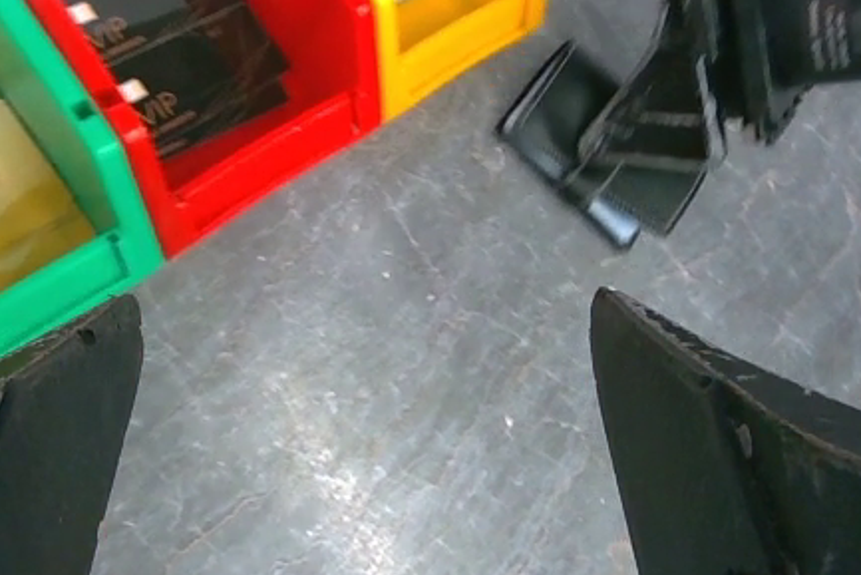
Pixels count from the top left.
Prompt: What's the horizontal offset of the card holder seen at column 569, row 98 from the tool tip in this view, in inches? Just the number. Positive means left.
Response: -4.5

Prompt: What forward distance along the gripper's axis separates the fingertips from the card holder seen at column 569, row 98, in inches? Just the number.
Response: 9.9

